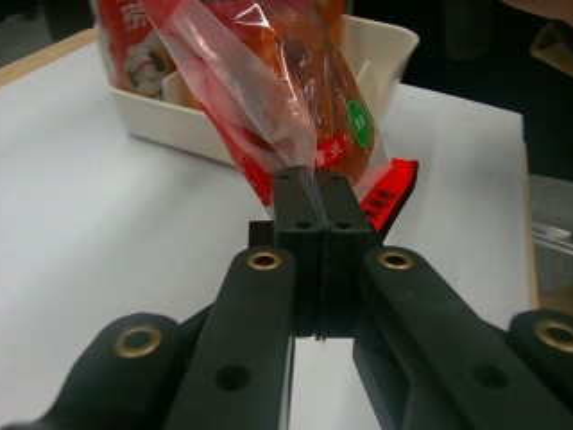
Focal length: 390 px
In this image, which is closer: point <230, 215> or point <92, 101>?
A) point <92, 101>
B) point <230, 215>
B
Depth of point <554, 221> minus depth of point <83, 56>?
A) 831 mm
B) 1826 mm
A
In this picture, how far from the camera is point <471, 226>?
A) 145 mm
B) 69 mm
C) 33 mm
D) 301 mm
D
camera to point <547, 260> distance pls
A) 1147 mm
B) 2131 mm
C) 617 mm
A
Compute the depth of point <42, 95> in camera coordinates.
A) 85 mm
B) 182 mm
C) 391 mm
C
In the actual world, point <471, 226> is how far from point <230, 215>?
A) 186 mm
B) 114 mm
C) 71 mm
A
